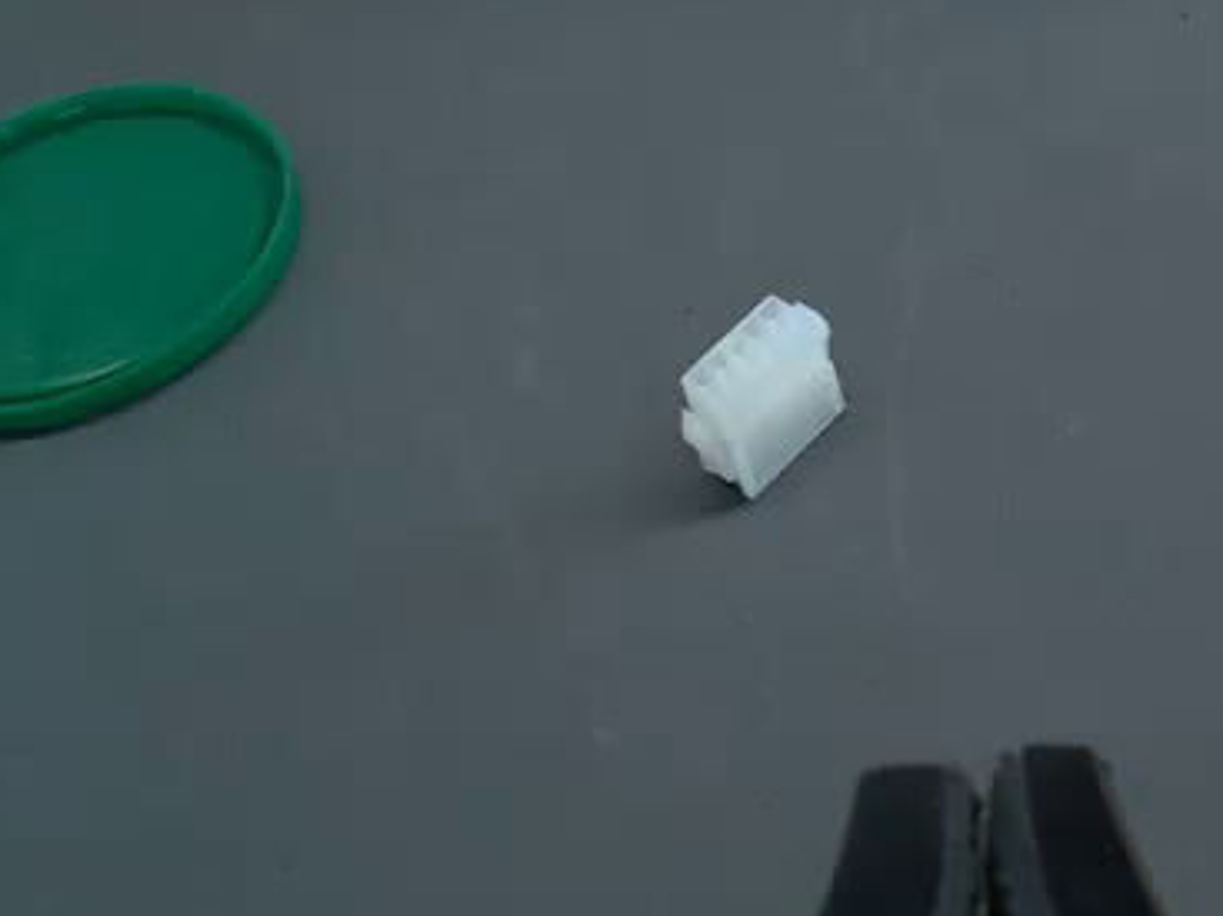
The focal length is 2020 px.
Prompt: Across, is the little white terminal near column 761, row 391 bigger than 0.6 in?
Response: yes

Prompt: Could you figure out which of the green lid near column 71, row 254 and the little white terminal near column 761, row 391 is farther away?
Response: green lid

Prompt: What is the depth value of the gray mat near column 821, row 661, in inches? A rough figure will do. Just the number.
Response: 13

